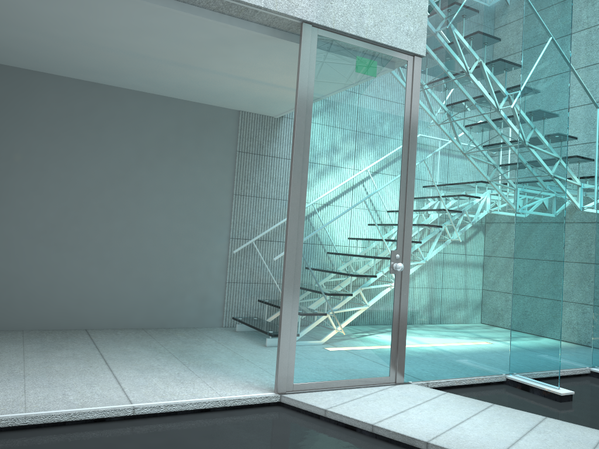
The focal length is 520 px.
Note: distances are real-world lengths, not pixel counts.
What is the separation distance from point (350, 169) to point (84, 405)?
183 cm

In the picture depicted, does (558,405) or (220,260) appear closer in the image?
(558,405)

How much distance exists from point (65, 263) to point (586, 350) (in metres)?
4.13

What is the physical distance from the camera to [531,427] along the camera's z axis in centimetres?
250

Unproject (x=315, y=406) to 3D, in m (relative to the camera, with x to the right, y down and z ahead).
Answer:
(0.08, 1.00, 2.60)

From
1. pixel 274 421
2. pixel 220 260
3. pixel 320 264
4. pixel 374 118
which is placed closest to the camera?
pixel 274 421

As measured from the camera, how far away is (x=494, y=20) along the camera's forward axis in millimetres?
3642

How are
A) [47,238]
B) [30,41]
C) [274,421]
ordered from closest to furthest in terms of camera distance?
[274,421], [30,41], [47,238]

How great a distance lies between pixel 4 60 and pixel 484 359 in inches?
159

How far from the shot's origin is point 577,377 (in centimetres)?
394

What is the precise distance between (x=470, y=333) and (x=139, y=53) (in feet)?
9.51

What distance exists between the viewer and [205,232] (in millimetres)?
4653

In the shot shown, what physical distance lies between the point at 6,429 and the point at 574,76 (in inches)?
171

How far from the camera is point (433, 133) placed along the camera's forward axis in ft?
11.0

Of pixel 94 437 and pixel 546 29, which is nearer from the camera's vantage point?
pixel 94 437

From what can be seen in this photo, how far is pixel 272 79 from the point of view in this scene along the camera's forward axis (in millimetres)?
3848

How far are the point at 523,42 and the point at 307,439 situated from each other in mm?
3107

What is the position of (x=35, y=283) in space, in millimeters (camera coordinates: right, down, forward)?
(-2035, 596, 3995)

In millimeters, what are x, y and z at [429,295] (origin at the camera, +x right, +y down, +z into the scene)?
(821, 564, 3286)

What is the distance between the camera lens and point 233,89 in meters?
4.18

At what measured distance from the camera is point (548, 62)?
11.7ft

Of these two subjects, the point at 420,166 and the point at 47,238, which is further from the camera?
the point at 47,238

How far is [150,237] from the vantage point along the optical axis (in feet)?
14.5
